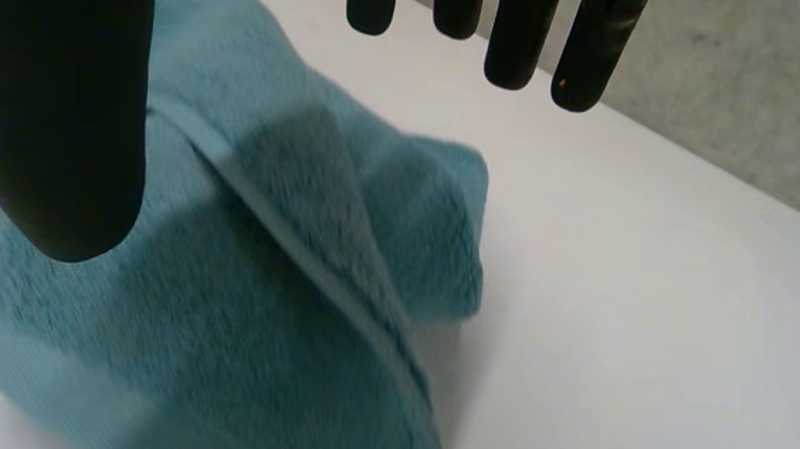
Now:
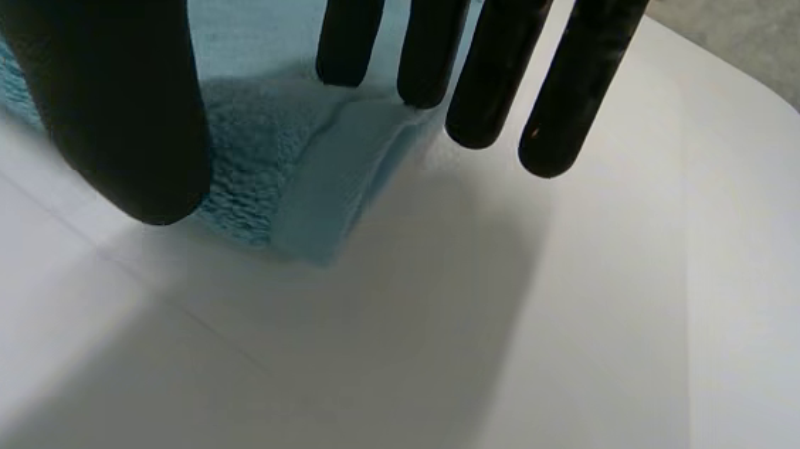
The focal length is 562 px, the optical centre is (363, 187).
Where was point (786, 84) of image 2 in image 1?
out of view
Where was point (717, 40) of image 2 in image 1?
[766, 181]
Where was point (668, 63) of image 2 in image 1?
[731, 210]
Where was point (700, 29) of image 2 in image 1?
[751, 171]
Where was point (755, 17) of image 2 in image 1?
out of view
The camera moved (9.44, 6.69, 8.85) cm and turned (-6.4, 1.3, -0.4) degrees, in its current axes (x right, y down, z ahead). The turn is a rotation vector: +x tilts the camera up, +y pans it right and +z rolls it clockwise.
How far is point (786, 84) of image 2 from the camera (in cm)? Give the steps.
Same point in image 1: out of view, so can't triangulate
Depth ≈ 51.8 cm
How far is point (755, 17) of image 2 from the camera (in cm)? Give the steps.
Same point in image 1: out of view, so can't triangulate
Depth ≈ 50.4 cm
